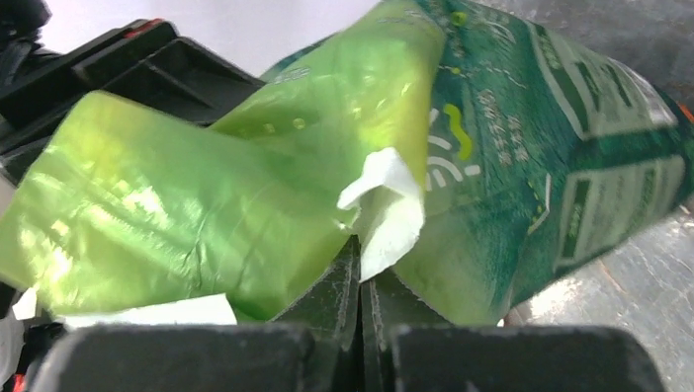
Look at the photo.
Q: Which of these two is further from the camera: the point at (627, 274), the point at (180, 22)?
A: point at (180, 22)
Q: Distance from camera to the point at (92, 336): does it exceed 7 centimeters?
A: No
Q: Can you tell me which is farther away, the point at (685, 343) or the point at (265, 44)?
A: point at (265, 44)
